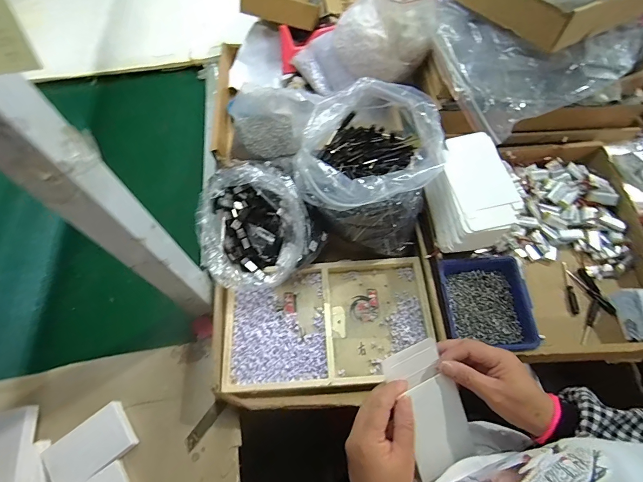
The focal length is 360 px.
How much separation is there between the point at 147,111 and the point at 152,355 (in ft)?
1.882

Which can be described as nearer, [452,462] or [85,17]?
[452,462]

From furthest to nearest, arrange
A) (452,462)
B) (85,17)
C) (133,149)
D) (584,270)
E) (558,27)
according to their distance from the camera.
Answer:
(85,17), (133,149), (584,270), (558,27), (452,462)

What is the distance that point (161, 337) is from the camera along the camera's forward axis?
667 mm

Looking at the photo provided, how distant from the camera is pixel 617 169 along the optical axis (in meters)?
0.626

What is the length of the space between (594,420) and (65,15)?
1.466m

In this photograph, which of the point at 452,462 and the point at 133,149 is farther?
the point at 133,149

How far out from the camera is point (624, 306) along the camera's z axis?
1.793ft

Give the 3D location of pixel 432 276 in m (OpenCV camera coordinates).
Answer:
(0.172, 0.055, 0.554)

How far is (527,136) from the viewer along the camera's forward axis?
2.210 feet

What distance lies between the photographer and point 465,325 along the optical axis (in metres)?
0.541

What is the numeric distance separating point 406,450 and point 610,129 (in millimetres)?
691

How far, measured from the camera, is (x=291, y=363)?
546 mm

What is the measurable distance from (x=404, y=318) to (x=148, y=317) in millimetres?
466

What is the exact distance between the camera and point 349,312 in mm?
586

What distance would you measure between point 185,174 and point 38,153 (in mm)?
543

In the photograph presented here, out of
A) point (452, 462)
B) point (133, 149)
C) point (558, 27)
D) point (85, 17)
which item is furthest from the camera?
point (85, 17)

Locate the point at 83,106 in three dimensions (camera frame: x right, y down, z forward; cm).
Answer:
(-56.3, -31.9, 84.2)

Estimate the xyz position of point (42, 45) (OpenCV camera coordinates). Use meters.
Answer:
(-0.770, -0.541, 0.984)

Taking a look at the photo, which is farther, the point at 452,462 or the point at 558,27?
the point at 558,27

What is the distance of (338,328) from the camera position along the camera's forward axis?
1.886ft

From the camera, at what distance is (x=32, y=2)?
101.5 centimetres

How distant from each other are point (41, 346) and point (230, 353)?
341 mm
